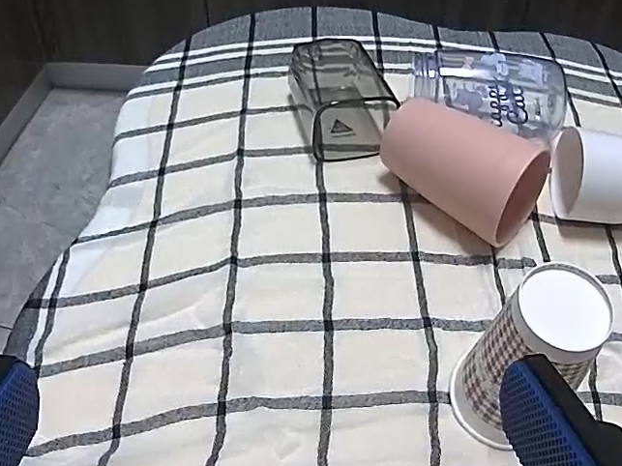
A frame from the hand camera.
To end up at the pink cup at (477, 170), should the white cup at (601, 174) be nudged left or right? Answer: left
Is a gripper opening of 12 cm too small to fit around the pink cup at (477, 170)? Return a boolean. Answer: False
